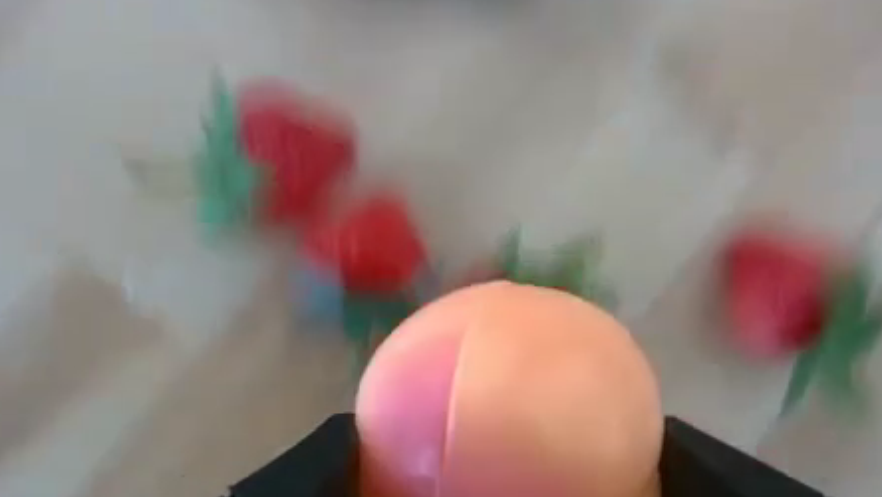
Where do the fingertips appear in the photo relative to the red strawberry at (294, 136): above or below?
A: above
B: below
B: below
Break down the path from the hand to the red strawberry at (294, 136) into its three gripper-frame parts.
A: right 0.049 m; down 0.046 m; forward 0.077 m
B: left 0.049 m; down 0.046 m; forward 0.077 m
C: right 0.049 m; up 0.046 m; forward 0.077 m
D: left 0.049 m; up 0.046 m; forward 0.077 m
D: left 0.049 m; up 0.046 m; forward 0.077 m
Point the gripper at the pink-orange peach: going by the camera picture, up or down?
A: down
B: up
B: up
